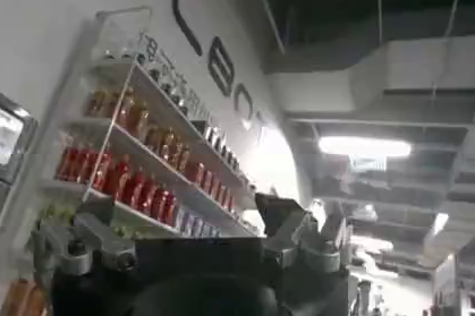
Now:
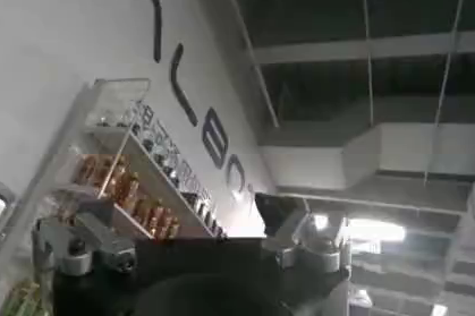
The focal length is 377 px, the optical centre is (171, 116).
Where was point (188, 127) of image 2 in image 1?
[194, 56]
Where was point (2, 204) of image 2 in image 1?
[21, 124]
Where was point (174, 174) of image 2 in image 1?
[182, 103]
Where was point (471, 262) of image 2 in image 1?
[474, 172]
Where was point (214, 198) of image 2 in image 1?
[223, 126]
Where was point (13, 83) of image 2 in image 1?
[14, 21]
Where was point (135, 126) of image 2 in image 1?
[140, 56]
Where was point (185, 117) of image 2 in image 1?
[190, 46]
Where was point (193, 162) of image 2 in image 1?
[200, 91]
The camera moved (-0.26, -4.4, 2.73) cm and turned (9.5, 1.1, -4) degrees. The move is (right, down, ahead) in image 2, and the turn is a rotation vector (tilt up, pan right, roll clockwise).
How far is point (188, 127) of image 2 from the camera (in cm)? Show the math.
Match in image 1: (194, 56)
Lens distortion: small
Corrected for the turn = (194, 56) rotated by (-9.5, -1.1, 4) degrees = (188, 120)
Disparity in y = 120 − 127 = -7 px, too small to triangulate
Depth by eye ≈ 309.5 cm
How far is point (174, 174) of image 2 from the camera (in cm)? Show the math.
Match in image 1: (182, 103)
Lens distortion: small
Corrected for the turn = (182, 103) rotated by (-9.5, -1.1, 4) degrees = (173, 166)
Disparity in y = 166 − 174 = -8 px, too small to triangulate
Depth by eye ≈ 221.9 cm
